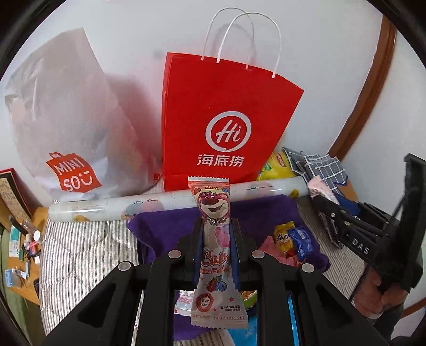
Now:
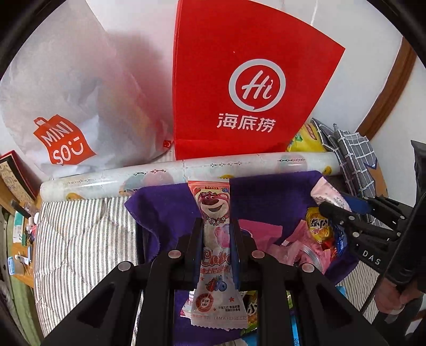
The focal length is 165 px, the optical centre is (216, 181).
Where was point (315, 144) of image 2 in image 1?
[284, 171]
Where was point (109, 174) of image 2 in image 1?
[112, 201]
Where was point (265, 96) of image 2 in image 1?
[234, 139]
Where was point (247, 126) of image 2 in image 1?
[221, 163]
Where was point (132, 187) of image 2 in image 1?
[131, 213]
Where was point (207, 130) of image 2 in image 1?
[189, 167]
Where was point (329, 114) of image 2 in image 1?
[299, 142]
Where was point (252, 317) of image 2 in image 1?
hidden
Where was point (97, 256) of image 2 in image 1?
[102, 268]
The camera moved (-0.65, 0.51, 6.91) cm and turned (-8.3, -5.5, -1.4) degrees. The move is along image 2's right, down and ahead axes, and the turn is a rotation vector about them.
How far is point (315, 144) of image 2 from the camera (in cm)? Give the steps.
Match in image 1: (284, 171)
Lens distortion: too large to triangulate
Depth by eye ≈ 34.7 cm
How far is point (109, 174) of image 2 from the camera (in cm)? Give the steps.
Match in image 1: (112, 201)
Lens distortion: too large to triangulate
Depth by eye ≈ 19.9 cm
